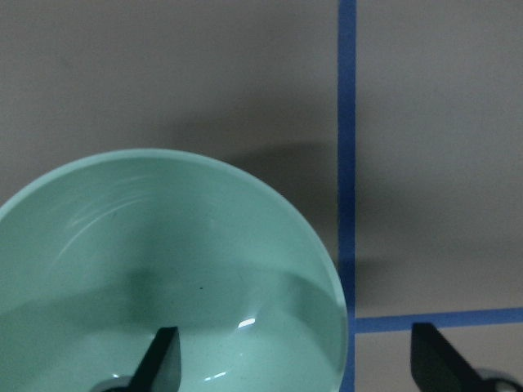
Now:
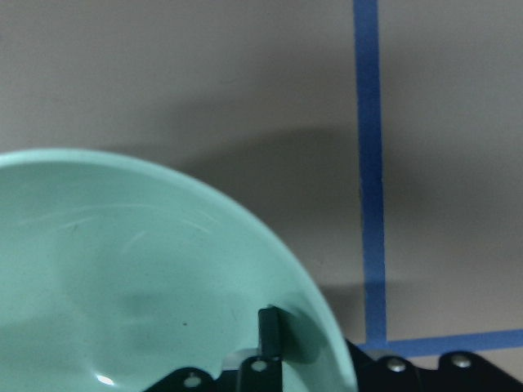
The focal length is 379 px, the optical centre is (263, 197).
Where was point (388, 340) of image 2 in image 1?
[356, 313]
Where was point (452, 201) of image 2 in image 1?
[406, 205]
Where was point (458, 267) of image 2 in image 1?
[411, 257]
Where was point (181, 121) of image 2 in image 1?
[202, 135]
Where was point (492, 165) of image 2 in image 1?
[437, 179]
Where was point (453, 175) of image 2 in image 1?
[407, 186]
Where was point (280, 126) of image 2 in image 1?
[277, 143]
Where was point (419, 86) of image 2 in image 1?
[383, 117]
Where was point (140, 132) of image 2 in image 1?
[169, 143]
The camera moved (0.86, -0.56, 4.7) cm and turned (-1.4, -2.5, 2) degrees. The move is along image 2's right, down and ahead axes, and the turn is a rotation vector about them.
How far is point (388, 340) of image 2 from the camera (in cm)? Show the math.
Same point in image 1: (356, 313)
Lens distortion: small
Without the rotation = (356, 313) rotated by (1.4, 2.5, -2) degrees = (377, 301)
Disparity in y = 301 - 340 = -39 px
Pixels from centre = 301 - 197 = 104 px
Depth = (focal length * move down - pixels from centre * move ahead) / disparity = (379 * (-0.56) - 104 * 4.7) / (-39) = (-212.24 - 488.8) / (-39) = -701.04 / (-39) = 18.0 cm
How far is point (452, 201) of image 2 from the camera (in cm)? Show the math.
Same point in image 1: (406, 205)
Lens distortion: small
Without the rotation = (406, 205) rotated by (1.4, 2.5, -2) degrees = (425, 190)
Disparity in x = 425 - 452 = -27 px
Pixels from centre = 425 - 263 = 162 px
Depth = (focal length * move right - pixels from centre * move ahead) / disparity = (379 * 0.86 - 162 * 4.7) / (-27) = (325.94 - 761.4) / (-27) = -435.46 / (-27) = 16.1 cm
